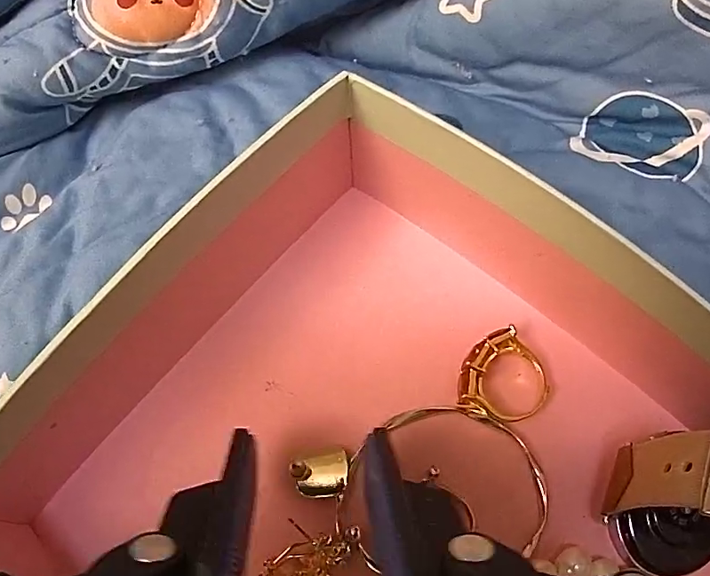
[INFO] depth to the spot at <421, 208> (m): 0.155
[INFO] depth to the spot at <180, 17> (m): 0.160
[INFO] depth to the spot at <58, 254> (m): 0.157
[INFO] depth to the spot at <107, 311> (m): 0.108
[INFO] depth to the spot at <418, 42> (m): 0.183
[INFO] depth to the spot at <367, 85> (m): 0.127
